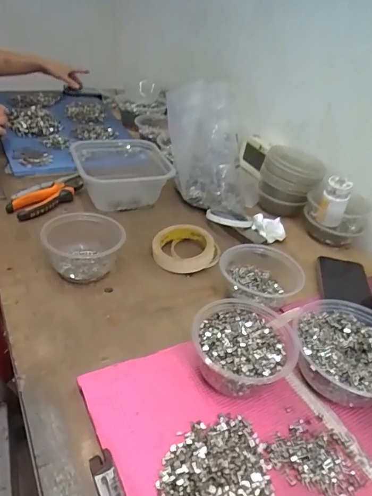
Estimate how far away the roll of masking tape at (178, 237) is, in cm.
64.7
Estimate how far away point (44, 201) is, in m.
0.710
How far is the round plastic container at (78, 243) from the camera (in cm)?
58.9
